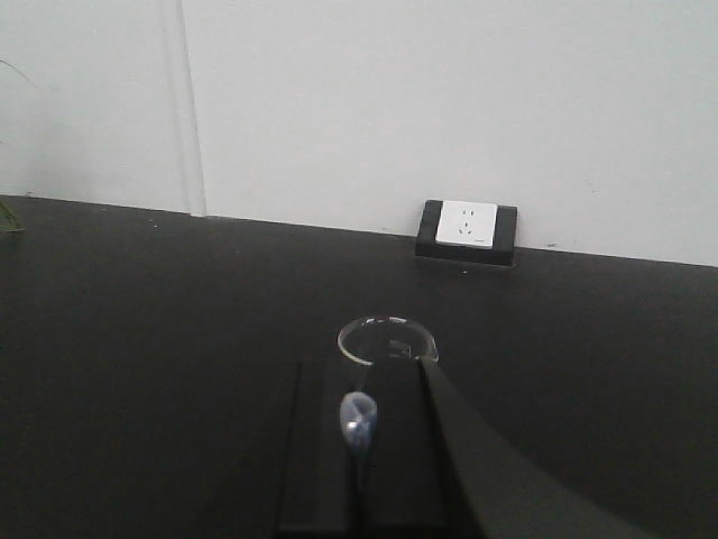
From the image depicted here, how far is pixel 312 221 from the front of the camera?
1001mm

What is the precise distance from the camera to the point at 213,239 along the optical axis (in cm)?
94.1

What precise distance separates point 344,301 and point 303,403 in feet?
2.094

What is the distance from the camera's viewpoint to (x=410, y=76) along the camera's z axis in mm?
853

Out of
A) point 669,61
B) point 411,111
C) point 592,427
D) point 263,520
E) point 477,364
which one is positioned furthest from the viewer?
point 411,111

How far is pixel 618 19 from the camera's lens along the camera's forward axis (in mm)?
751

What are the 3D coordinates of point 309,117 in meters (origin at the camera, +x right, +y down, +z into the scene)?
(-0.083, -0.226, 0.921)

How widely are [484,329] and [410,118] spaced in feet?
1.251

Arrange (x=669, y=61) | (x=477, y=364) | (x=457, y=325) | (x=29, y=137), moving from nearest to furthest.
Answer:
(x=477, y=364), (x=457, y=325), (x=669, y=61), (x=29, y=137)

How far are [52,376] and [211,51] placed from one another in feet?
1.911

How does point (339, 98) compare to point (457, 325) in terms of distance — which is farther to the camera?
point (339, 98)

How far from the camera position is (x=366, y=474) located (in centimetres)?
8.1

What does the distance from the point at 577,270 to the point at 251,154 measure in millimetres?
575

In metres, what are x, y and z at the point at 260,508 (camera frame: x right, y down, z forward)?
(-0.013, 0.035, 0.074)

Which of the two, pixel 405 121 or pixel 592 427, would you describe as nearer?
pixel 592 427

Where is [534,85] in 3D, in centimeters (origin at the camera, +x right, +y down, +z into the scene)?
(25.8, -24.4, 81.1)

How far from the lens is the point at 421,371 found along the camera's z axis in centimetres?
10.8

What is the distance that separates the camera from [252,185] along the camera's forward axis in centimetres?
100.2

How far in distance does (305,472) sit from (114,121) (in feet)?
3.523

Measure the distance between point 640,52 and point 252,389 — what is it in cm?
67.5

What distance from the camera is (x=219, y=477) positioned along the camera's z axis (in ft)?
1.458

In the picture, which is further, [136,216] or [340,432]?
[136,216]

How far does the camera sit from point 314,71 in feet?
2.916
